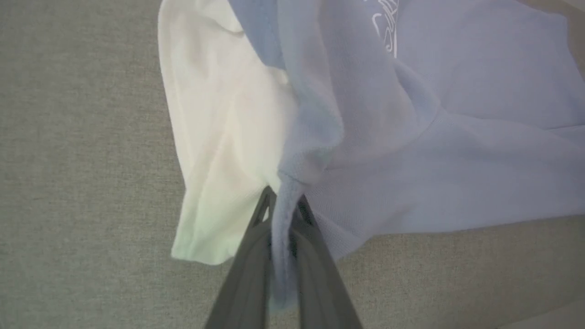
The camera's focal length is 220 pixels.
| nearest to cam (the white sleeve near (219, 114)|the surface at (353, 281)) | the white sleeve near (219, 114) |
| the surface at (193, 302) depth from viewpoint | 5 inches |
| larger camera distance the surface at (176, 189) or the surface at (450, 74) | the surface at (450, 74) |
| camera range to the surface at (199, 315) | 5 inches |
| the surface at (199, 315) distance from the white sleeve near (219, 114) | 5 inches |
